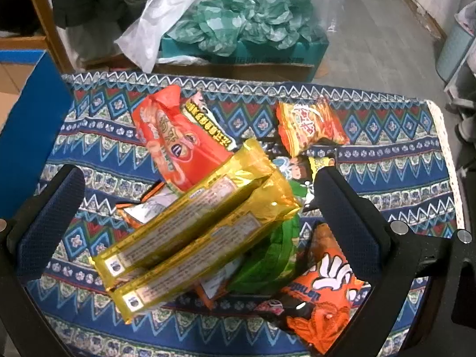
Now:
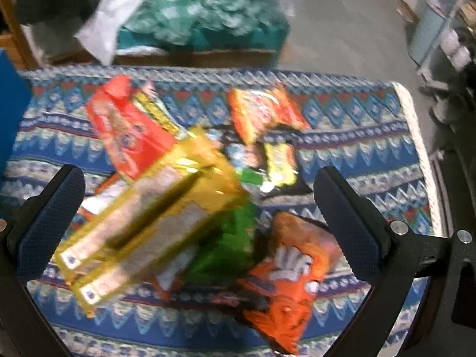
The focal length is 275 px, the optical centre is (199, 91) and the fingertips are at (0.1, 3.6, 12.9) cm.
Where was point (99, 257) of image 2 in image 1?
[146, 265]
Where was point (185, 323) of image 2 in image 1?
[224, 330]
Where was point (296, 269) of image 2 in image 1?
[339, 277]
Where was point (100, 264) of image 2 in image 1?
[147, 271]
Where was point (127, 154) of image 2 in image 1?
[177, 164]
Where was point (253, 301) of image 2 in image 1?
[297, 308]
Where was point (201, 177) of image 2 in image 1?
[257, 188]
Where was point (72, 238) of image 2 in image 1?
[118, 245]
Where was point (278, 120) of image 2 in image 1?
[321, 134]
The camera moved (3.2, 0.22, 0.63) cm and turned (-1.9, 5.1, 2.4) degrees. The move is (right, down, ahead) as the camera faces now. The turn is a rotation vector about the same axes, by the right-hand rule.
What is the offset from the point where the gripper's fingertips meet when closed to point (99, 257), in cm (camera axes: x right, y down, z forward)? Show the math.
Same point in image 1: (146, 265)
Lens distortion: too large to triangulate
Depth ~ 21.3 cm
Right of the camera ~ -9.5 cm
Down from the camera ~ 15.8 cm
Offset = (right, down, depth) - fingertips = (-9.5, 15.8, 21.3) - (0.1, 3.6, 12.9) = (-9.6, 12.2, 8.4) cm
Between the fingers? no
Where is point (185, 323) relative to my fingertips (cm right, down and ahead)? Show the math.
Same point in image 1: (224, 330)
Lens distortion: too large to triangulate
Depth ~ 20.8 cm
Right of the camera ~ -1.5 cm
Down from the camera ~ 24.0 cm
Offset = (right, down, depth) - fingertips = (-1.5, 24.0, 20.8) - (0.1, 3.6, 12.9) = (-1.6, 20.4, 7.9) cm
Between the fingers? no
